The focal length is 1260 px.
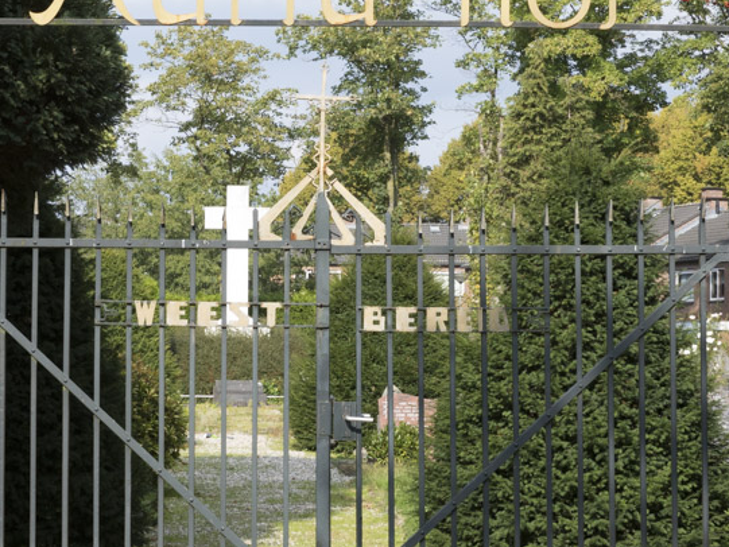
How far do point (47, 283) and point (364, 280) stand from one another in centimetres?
1187

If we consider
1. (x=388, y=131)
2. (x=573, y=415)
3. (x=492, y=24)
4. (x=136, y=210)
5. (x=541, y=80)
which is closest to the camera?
(x=492, y=24)

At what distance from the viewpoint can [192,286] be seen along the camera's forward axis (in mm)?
6645

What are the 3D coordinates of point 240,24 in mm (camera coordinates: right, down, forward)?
(-675, -1353, 6831)

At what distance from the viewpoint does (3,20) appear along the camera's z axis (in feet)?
21.9

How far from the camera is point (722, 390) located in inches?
1011

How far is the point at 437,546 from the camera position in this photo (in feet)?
34.5

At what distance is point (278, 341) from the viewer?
30.2 m

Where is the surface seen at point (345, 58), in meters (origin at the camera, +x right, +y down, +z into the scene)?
(-0.54, -6.06, 35.52)

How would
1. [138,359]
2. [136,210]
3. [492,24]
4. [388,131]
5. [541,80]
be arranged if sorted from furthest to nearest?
[136,210] → [388,131] → [541,80] → [138,359] → [492,24]

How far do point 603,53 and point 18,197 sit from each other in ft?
80.9

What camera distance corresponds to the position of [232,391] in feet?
91.6

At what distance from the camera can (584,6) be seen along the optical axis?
22.9 ft

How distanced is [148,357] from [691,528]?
34.0 feet

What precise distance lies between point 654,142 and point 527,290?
90.7ft

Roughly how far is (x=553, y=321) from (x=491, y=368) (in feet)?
2.24

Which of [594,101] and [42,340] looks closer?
[42,340]

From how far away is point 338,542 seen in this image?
12473 millimetres

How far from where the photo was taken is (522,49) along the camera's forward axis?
110 feet

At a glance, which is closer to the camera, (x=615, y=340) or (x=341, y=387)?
(x=615, y=340)

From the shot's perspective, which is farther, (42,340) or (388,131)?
(388,131)

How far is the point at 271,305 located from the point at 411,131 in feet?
96.7

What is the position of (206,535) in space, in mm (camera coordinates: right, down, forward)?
(-1580, 2622, 12642)
